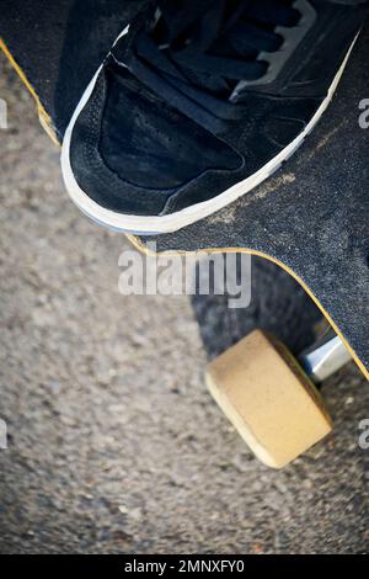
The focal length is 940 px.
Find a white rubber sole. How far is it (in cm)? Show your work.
Pixel: (190, 211)
Edges: (76, 203), (325, 110)
Apparent size = sqrt((325 - 76)**2 + (203 - 110)**2) = 266 px
Physical size ~ 12.5 cm
Distance = focal length * physical size / apparent size = 940 * 12.5 / 266 = 44.2 cm
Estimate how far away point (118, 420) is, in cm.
51.9
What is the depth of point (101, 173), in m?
0.431
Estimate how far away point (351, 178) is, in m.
0.459
